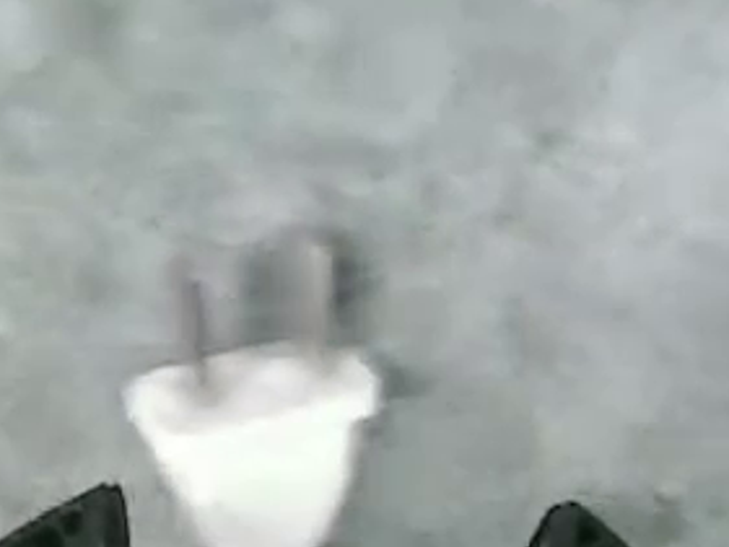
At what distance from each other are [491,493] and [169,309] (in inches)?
1.79

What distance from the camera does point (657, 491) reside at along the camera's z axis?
0.15 m

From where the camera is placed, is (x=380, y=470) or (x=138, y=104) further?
(x=380, y=470)

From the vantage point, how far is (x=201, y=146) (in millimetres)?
122

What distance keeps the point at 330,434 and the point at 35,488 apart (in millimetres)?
37

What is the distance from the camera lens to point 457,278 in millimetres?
131

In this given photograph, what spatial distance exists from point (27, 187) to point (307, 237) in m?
0.03

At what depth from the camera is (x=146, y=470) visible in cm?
13.9

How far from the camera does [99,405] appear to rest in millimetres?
134

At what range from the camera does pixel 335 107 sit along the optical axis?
122 mm

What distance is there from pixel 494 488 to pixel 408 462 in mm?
11

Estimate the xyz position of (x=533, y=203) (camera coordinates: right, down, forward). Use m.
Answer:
(0.017, -0.007, 0.128)

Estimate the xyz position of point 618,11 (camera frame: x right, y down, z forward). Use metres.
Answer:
(0.024, -0.025, 0.120)

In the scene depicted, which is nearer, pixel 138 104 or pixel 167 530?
pixel 138 104

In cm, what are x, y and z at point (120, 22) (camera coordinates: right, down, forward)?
(-2.4, -2.5, 11.6)

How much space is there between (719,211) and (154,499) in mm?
71

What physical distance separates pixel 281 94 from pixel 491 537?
62 mm

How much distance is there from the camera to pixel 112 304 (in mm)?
129

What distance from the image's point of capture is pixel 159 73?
11.8cm

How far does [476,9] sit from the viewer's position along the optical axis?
0.12m
